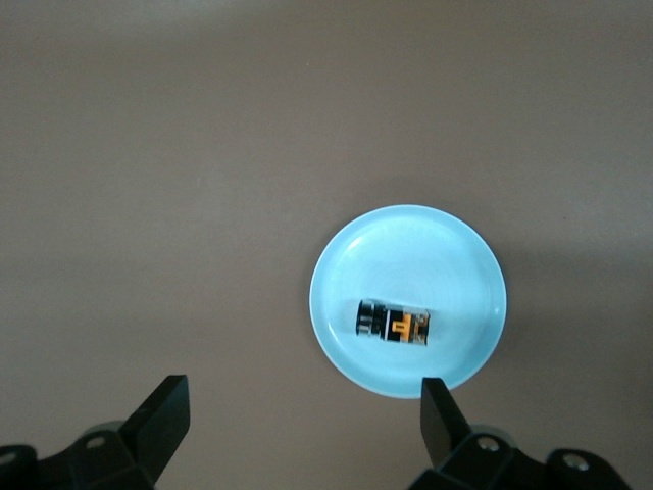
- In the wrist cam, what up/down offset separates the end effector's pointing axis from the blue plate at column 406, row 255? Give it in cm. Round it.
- up by 4 centimetres
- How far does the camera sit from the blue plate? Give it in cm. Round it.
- 39 centimetres
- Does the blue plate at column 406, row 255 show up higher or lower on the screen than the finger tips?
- higher
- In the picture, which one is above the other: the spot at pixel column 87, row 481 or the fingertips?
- the fingertips
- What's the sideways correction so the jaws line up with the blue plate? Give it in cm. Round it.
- right by 9 centimetres
